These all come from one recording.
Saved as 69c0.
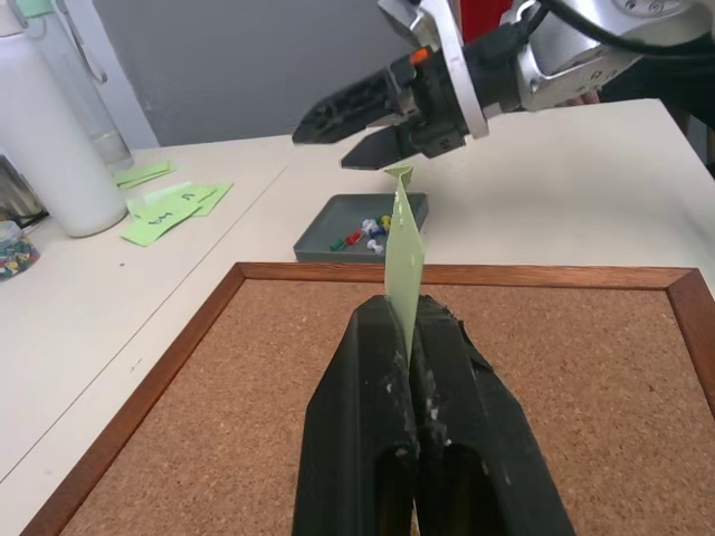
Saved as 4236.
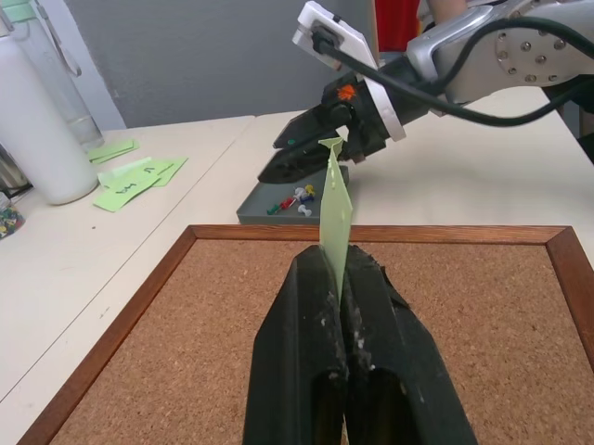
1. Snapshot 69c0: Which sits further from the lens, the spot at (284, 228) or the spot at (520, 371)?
spot at (284, 228)
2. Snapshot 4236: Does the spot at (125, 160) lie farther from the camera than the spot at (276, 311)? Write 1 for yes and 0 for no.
1
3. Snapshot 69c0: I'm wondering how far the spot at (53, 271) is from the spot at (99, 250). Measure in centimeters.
4.7
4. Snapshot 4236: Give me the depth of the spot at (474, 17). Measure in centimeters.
22.6
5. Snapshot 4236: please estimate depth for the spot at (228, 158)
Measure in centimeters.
49.5
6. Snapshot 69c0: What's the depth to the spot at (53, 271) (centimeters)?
43.6
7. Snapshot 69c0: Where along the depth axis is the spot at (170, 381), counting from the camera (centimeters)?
25.2
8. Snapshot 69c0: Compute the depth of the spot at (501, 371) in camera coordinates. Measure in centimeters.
20.9
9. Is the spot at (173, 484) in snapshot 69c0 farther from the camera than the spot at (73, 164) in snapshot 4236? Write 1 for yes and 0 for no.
0
